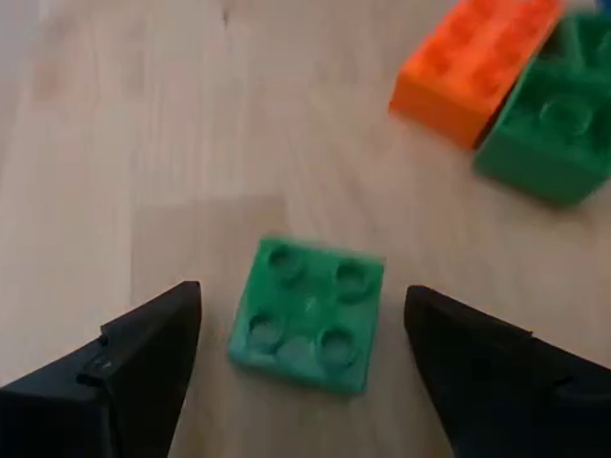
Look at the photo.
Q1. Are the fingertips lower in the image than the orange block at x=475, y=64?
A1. Yes

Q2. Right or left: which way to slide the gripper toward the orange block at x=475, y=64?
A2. Right

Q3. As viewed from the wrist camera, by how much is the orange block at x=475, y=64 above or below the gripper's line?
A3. 61mm up

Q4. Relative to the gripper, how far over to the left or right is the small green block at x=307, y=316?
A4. 1mm to the left

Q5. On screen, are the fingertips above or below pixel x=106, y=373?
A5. Above

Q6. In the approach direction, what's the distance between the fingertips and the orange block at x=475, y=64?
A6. 40mm

